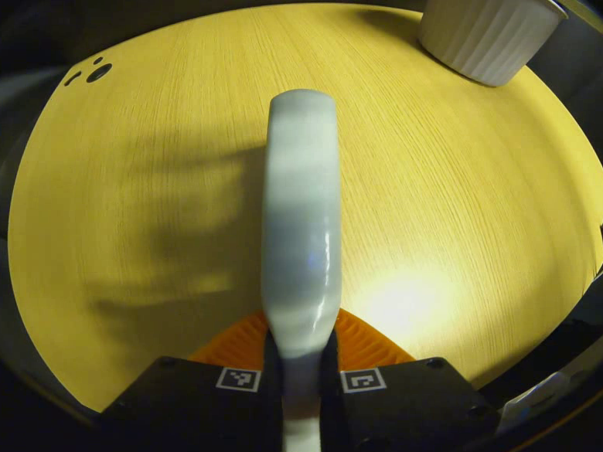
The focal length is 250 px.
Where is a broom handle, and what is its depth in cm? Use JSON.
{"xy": [301, 222], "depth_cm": 10.7}
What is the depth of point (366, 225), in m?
0.189
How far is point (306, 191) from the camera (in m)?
0.112
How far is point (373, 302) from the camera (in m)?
0.168
